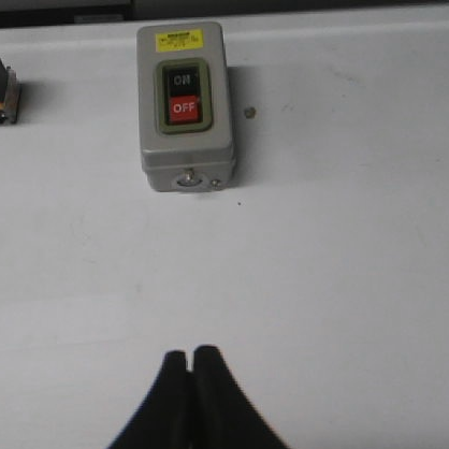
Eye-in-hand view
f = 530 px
How wide should I open the fingers to get around the grey control box, in mm? Return JSON.
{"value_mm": 57}
Work out how long the grey control box is. (Unit: mm) Return JSON.
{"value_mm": 108}
